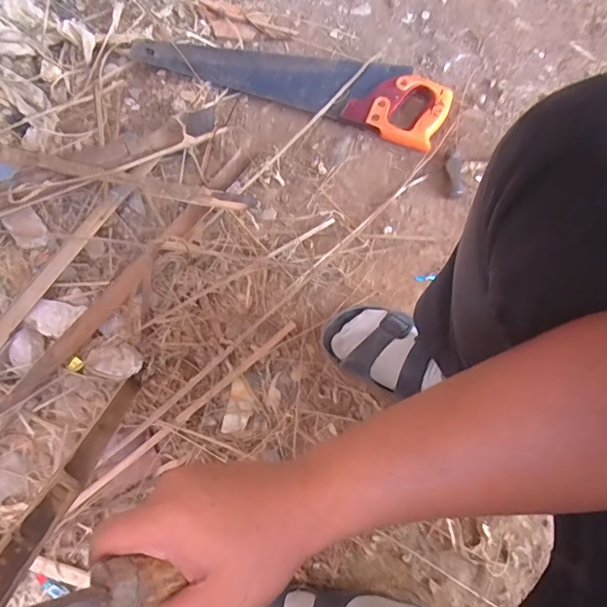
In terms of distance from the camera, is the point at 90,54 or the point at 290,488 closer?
the point at 290,488

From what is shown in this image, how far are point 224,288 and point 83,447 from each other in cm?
30.6

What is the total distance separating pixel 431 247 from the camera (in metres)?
0.726

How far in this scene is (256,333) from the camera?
26.79 inches

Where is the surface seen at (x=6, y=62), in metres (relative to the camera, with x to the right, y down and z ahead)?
(-0.505, -0.410, 0.811)

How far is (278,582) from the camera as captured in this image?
10.18 inches

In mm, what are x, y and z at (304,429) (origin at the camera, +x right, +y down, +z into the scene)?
(1, 174, 658)

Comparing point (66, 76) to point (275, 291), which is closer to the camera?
point (275, 291)

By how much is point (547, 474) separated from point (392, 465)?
8.0 centimetres

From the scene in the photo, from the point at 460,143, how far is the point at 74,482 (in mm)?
713

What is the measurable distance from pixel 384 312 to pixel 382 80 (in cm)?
41.6

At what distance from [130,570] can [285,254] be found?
518 mm

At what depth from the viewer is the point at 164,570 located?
0.256m

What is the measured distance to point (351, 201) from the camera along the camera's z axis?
0.745 m

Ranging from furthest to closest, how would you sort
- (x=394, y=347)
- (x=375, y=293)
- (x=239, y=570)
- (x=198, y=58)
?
(x=198, y=58) > (x=375, y=293) > (x=394, y=347) > (x=239, y=570)

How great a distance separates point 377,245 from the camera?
0.728m

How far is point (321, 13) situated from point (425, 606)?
958 mm

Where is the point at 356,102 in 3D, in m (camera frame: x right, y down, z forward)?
(0.088, -0.333, 0.793)

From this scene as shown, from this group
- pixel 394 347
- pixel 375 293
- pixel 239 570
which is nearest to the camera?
pixel 239 570

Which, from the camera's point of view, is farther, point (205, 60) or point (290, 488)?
point (205, 60)

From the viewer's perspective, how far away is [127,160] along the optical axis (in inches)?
28.13

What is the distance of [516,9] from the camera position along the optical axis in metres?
0.870

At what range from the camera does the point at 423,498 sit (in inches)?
10.41
